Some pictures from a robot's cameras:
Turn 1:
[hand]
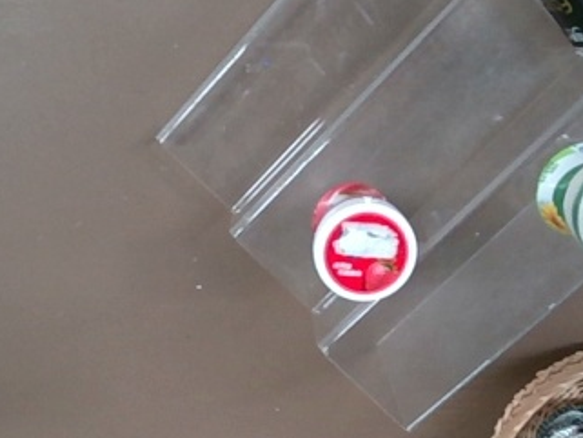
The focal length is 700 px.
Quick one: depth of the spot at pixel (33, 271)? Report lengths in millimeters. Roughly 554 mm.
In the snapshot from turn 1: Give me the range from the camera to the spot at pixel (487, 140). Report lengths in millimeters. Roughly 533 mm.
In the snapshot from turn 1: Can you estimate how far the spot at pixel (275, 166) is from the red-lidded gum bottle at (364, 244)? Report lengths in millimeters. Roughly 180 mm.
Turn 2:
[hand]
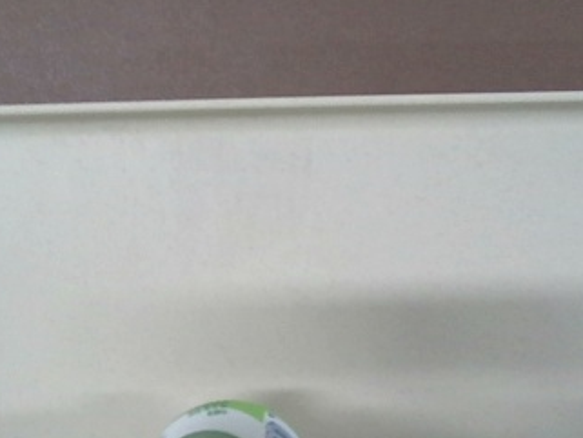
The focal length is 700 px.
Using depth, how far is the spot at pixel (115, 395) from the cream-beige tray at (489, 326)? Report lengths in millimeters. Roughly 144 mm.
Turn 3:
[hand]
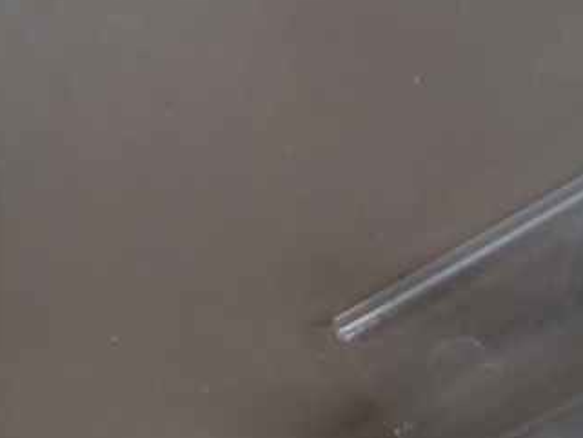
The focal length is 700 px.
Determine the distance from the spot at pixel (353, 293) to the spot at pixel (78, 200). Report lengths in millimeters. Roughly 184 mm.
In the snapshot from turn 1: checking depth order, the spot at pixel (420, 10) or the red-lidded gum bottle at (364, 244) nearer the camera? The red-lidded gum bottle at (364, 244).
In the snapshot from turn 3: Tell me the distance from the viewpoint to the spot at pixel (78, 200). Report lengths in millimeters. Roughly 442 mm.
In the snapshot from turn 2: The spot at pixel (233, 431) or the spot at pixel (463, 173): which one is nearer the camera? The spot at pixel (233, 431).
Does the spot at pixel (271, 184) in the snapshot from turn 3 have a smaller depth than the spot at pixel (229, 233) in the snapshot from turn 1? Yes.
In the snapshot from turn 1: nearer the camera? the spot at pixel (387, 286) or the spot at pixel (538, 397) The spot at pixel (387, 286).
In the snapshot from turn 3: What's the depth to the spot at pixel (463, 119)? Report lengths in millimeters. Roughly 439 mm.
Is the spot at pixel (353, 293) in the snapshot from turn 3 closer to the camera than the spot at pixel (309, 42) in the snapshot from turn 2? No.
